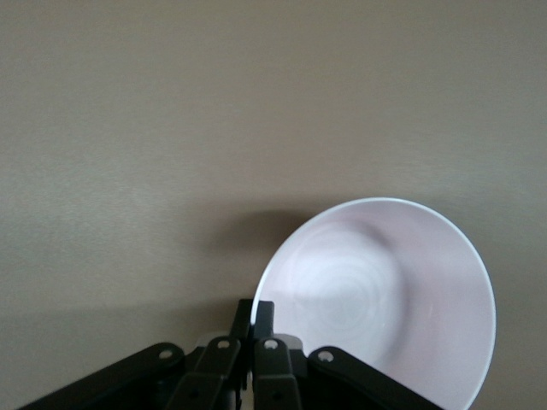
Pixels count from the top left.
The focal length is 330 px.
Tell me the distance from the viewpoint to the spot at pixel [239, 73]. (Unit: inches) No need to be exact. Approximately 8 in.
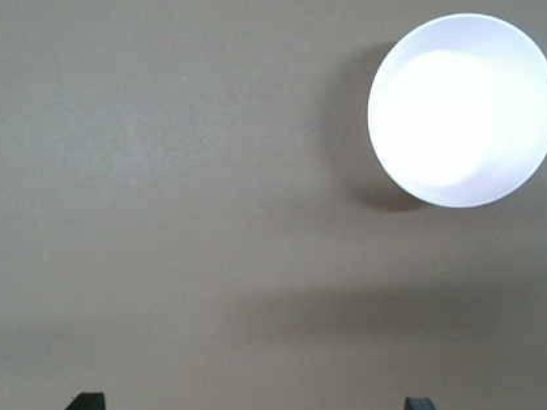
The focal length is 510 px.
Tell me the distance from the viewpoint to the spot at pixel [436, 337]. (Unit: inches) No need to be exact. Approximately 15 in.
